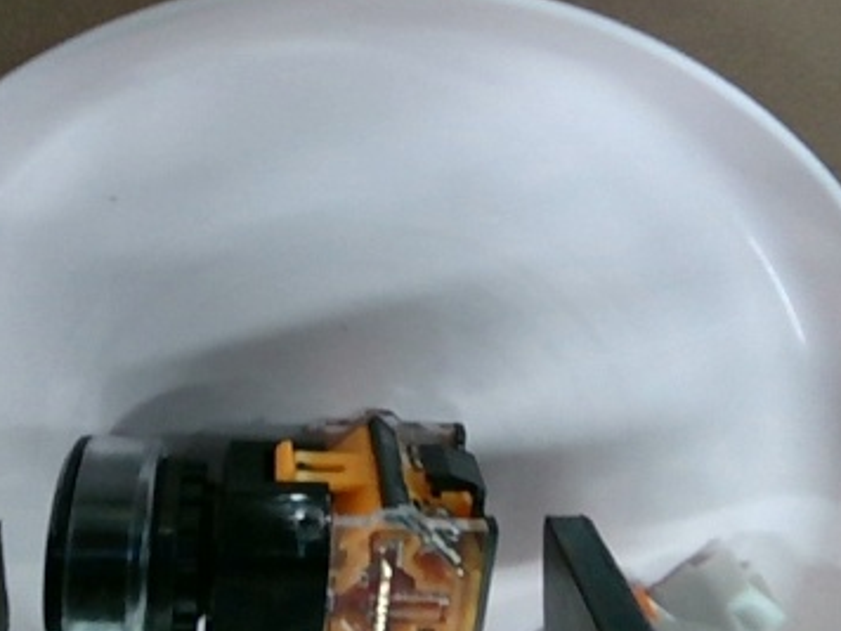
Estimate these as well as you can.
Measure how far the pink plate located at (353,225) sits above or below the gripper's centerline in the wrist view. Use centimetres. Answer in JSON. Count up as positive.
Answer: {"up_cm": 5.7}
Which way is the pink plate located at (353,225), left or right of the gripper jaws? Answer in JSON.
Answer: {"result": "right"}
